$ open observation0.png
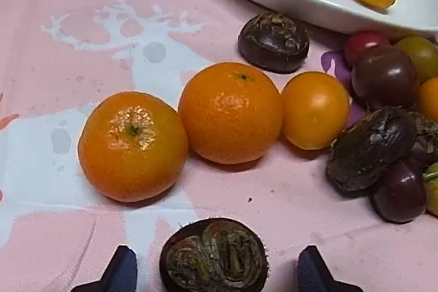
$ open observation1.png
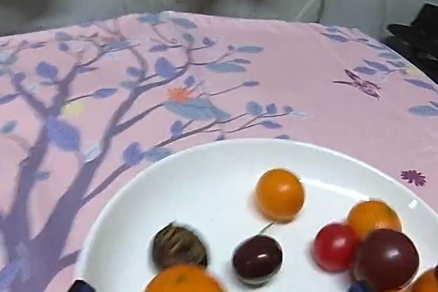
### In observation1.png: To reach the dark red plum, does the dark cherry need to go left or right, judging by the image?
right

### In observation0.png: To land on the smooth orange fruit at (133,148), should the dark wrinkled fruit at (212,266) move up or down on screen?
up

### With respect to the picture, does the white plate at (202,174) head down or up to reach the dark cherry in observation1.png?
down

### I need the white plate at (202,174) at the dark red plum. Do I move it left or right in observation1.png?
right

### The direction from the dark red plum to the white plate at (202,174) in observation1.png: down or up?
up

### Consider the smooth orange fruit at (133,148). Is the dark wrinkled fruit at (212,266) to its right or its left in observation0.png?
right

